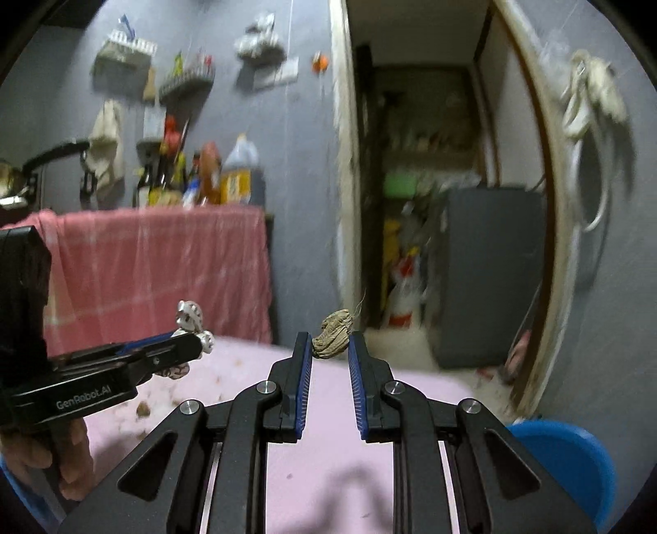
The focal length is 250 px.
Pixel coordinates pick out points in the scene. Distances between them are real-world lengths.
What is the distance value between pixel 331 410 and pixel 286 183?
0.649m

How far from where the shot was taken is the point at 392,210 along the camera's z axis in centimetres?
161.2

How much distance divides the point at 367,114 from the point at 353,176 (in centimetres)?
100.4

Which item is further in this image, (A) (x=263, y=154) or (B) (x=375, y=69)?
(B) (x=375, y=69)

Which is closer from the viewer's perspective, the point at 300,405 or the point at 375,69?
the point at 300,405

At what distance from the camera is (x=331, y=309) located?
767 millimetres

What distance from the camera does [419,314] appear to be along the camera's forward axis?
61.99 inches

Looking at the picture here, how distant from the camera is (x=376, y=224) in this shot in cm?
149.1

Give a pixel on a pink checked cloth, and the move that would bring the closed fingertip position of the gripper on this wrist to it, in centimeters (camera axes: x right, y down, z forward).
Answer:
(156, 270), offset (-29.5, -4.1, 23.7)

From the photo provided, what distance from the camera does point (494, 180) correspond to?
1.433m

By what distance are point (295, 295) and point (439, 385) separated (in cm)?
57.1

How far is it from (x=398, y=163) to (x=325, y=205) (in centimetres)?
135.0

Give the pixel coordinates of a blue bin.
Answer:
(575, 459)

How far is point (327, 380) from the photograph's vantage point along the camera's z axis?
1.021 ft

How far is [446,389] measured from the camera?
26.6 cm

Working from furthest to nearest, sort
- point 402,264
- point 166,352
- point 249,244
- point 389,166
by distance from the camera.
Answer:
1. point 389,166
2. point 402,264
3. point 249,244
4. point 166,352

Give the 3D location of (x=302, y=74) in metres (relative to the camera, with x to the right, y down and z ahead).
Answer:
(-0.076, -0.646, 0.632)

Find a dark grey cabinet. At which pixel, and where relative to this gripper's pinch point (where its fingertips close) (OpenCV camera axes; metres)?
(488, 270), offset (0.687, -0.048, 0.781)

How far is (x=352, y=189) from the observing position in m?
0.688

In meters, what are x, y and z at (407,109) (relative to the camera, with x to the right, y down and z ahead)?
(0.652, -1.317, 1.639)
